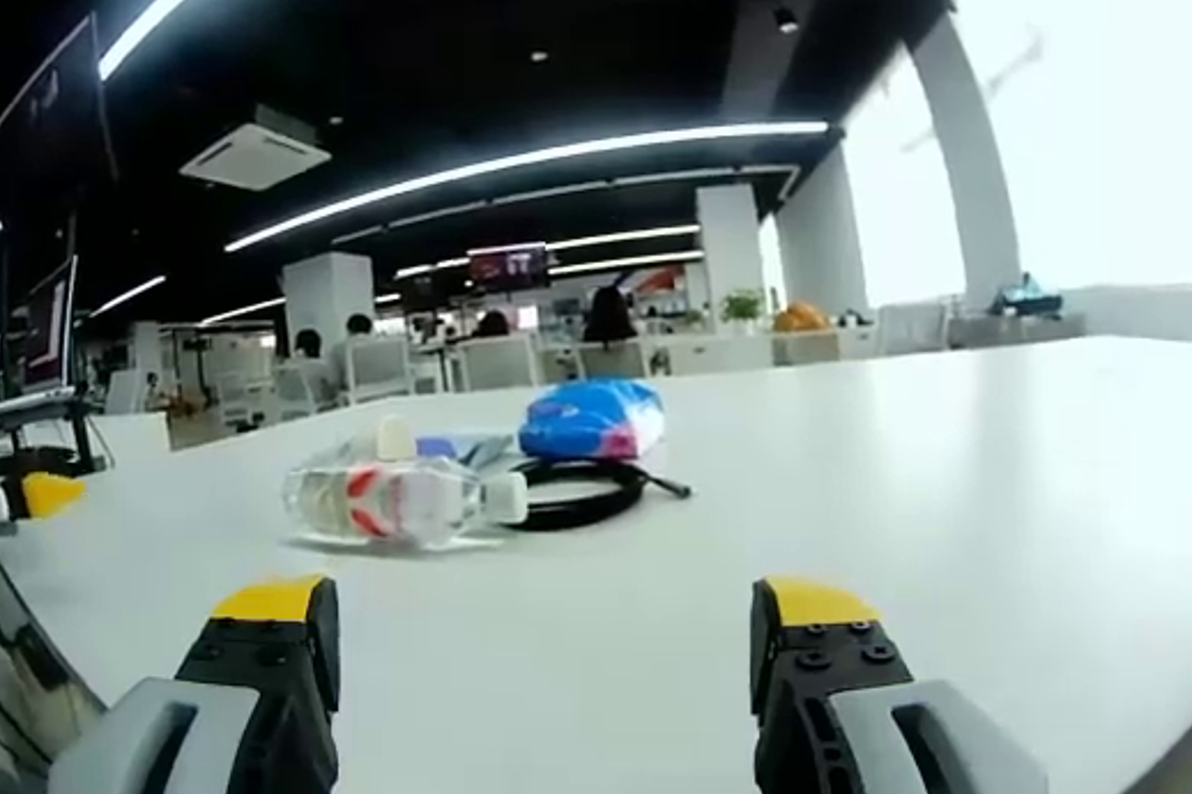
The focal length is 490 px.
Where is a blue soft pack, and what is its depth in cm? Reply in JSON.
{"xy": [610, 420], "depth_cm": 48.7}
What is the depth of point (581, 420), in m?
0.507
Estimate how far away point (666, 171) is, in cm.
472.0
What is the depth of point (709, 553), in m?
0.252
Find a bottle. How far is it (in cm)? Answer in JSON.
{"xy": [422, 500], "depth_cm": 30.0}
